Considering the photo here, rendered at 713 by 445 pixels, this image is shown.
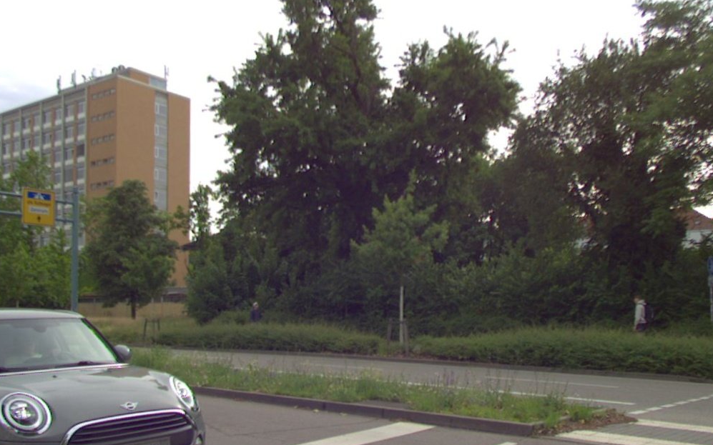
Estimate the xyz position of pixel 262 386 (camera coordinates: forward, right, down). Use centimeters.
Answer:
(1060, -142, 243)

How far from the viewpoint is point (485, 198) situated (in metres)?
51.0

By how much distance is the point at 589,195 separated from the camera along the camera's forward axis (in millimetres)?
27093

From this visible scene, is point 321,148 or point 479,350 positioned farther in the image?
point 321,148

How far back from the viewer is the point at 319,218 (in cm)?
3501

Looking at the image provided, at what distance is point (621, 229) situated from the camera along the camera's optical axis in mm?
27265

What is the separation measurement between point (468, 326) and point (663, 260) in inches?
292

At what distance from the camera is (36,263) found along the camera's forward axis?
6051 centimetres

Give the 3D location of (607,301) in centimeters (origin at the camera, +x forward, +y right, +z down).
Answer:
(2509, 869, 270)

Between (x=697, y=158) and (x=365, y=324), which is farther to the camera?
(x=365, y=324)

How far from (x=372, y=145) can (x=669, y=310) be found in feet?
44.9

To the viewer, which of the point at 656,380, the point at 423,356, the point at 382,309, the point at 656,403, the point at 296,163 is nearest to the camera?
the point at 656,403

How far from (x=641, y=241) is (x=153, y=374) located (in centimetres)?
2476

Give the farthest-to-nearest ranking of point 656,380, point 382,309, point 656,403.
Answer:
1. point 382,309
2. point 656,380
3. point 656,403

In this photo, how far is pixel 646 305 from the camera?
890 inches

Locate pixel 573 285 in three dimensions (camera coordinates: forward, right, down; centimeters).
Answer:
(2592, 777, 222)

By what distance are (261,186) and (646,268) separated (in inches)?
774

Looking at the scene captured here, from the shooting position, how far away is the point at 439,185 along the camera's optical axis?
124 feet

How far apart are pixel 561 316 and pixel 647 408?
1708 centimetres

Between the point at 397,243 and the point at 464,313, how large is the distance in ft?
27.1

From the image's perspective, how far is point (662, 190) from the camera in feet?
77.2

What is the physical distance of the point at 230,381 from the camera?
37.2ft

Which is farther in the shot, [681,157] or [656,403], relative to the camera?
[681,157]
